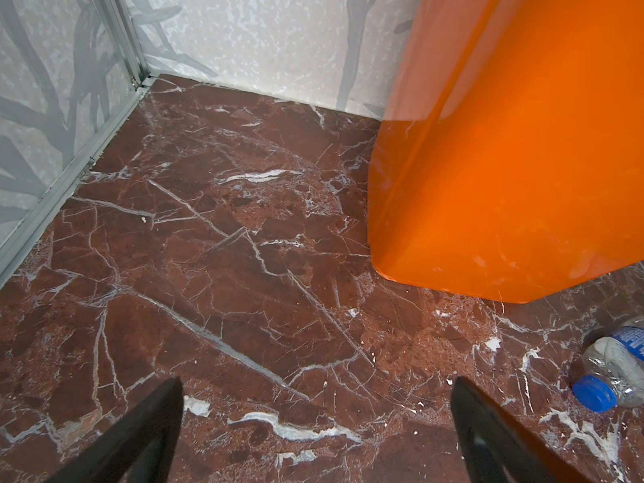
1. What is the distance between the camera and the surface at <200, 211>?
It's roughly 356 millimetres from the lens.
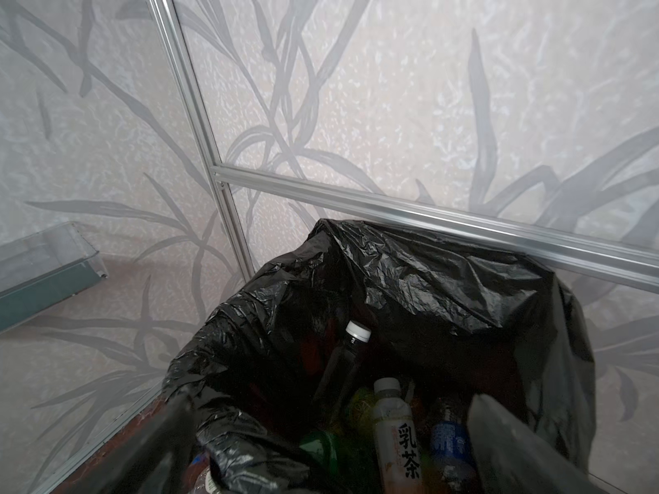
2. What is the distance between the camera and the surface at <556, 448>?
It's roughly 164 millimetres from the lens.
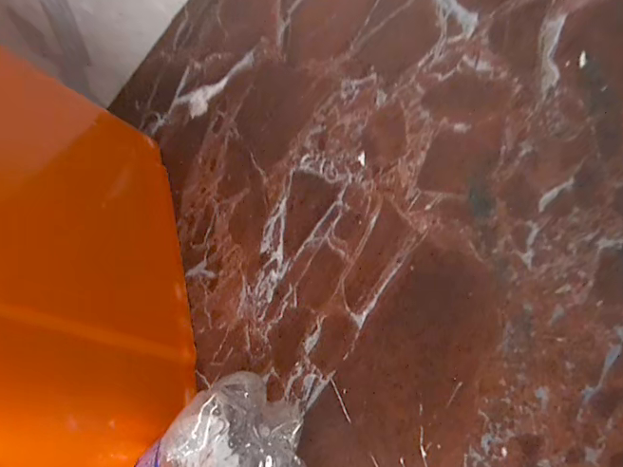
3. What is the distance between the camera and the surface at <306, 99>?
It's roughly 357 millimetres from the lens.
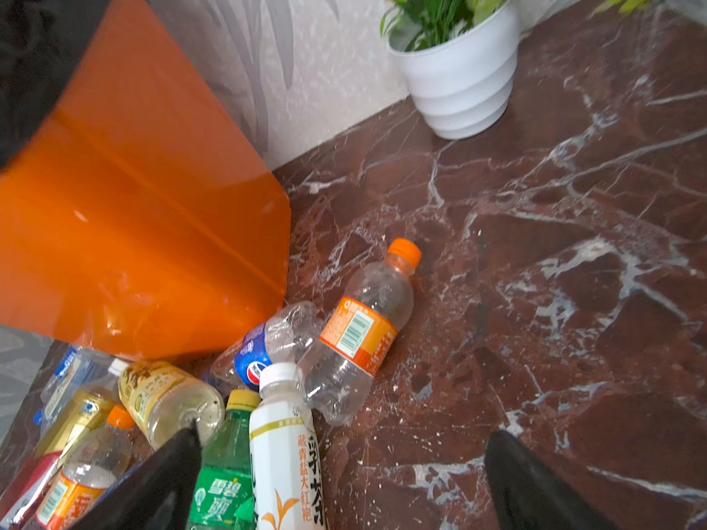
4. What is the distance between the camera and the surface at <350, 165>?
It's roughly 458 millimetres from the lens.
